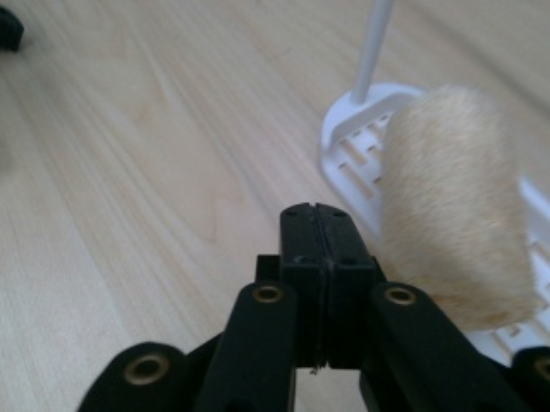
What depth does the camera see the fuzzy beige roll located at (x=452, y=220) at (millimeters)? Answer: 126 millimeters
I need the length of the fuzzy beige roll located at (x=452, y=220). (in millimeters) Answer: 86 millimeters
